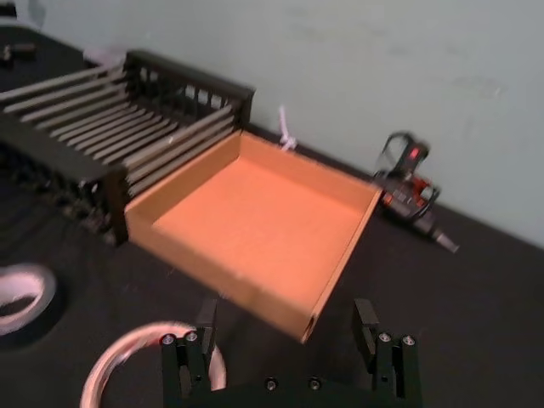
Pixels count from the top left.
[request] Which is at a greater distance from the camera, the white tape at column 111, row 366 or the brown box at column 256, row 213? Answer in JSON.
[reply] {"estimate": "brown box"}
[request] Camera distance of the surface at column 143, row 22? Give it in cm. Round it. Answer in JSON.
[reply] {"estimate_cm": 58}
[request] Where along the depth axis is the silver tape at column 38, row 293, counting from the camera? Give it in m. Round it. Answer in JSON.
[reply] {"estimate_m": 0.27}
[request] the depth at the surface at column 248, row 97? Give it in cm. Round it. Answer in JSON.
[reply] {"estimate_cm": 42}
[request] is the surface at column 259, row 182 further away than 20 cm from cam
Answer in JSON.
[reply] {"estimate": true}
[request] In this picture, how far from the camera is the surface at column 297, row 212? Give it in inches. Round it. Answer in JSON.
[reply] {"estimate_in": 16}
